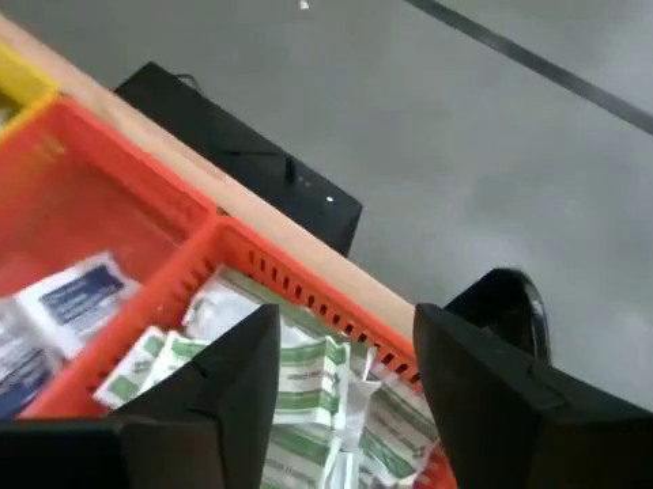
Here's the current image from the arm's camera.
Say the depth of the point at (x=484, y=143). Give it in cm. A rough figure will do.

135 cm.

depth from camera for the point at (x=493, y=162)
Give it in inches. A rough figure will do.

52 in.

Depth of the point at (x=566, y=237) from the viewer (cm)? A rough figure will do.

125 cm.

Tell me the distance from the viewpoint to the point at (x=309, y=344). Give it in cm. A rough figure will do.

18 cm.

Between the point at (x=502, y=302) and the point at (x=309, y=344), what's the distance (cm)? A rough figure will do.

10 cm.

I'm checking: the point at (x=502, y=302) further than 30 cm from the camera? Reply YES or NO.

NO.

